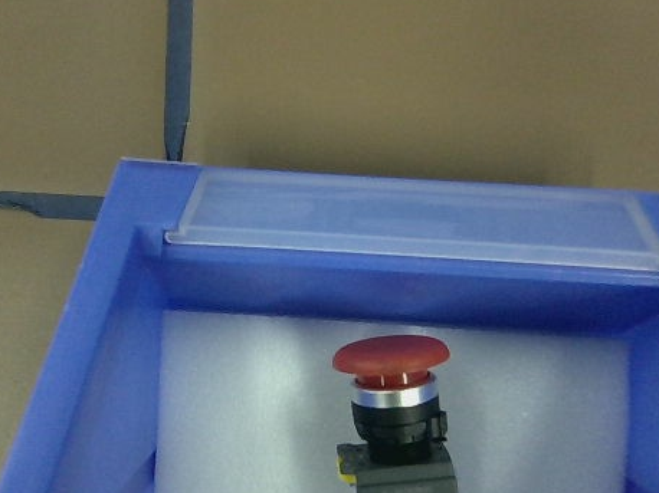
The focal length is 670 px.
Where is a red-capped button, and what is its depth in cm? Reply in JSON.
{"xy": [393, 361], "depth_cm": 21.5}
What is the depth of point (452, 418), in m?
0.25
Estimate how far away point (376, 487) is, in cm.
21.6
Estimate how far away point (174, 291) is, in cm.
23.0
